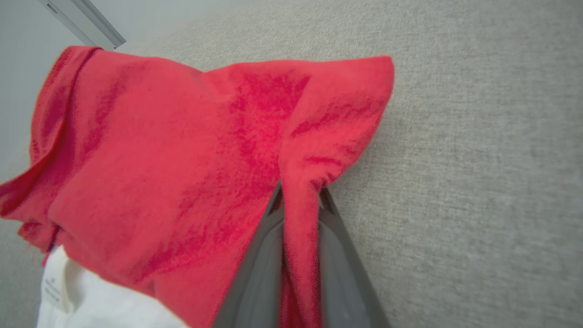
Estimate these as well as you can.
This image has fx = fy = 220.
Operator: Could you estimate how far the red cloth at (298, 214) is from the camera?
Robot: Around 7.7 cm
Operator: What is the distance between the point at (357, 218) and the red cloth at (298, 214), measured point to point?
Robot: Around 3.5 cm
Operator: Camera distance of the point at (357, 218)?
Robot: Around 9.8 cm
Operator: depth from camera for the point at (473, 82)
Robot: Around 11.4 cm
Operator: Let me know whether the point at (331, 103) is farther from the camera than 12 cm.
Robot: No
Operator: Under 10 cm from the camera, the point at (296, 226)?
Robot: Yes
